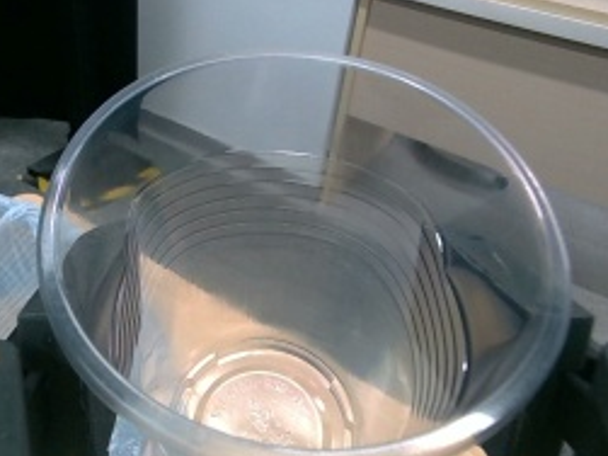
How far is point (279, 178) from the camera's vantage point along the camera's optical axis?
0.132m

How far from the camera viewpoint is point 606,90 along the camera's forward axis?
1239 mm

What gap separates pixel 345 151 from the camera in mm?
123

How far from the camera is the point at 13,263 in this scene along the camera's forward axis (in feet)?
0.768

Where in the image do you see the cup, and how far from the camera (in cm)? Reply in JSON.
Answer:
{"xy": [301, 287], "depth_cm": 16.1}

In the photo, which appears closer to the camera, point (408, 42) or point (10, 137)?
point (408, 42)

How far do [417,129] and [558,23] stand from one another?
128.3cm

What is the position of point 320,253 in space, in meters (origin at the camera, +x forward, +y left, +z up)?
(0.150, -0.004, -0.007)

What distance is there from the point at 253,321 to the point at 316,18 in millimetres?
1440

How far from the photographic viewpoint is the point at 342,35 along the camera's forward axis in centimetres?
145.7

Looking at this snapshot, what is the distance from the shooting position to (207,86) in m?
0.099

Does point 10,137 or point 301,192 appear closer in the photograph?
point 301,192

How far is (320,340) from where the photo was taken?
6.50 inches

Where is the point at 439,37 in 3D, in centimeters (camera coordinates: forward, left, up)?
(135.0, -32.9, 47.0)

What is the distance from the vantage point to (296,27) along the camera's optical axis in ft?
4.960

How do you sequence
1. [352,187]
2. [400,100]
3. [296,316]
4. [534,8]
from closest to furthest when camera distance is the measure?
1. [400,100]
2. [352,187]
3. [296,316]
4. [534,8]

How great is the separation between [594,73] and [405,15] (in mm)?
444

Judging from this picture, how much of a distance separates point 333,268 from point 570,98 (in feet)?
4.300
